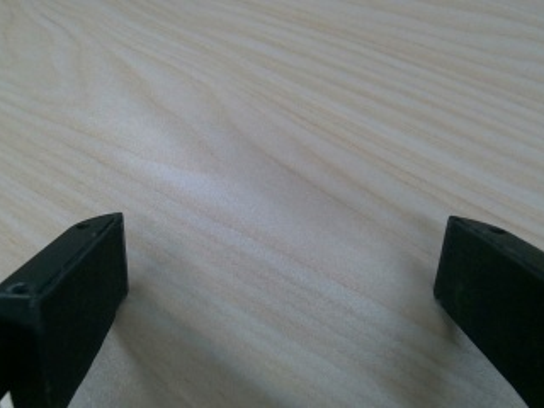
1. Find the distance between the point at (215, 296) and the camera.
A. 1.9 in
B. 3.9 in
B
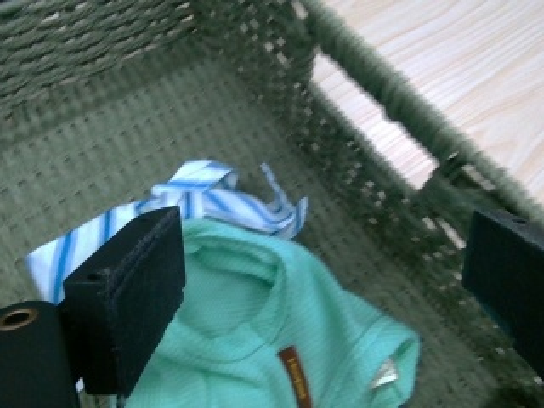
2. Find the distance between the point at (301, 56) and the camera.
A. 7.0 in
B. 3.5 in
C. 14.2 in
A
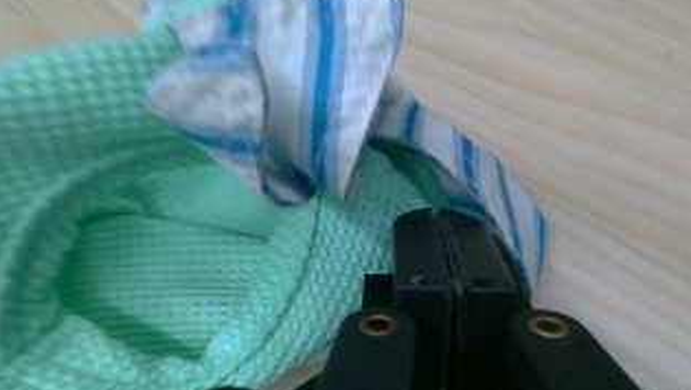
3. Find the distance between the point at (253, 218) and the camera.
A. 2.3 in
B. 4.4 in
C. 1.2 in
B
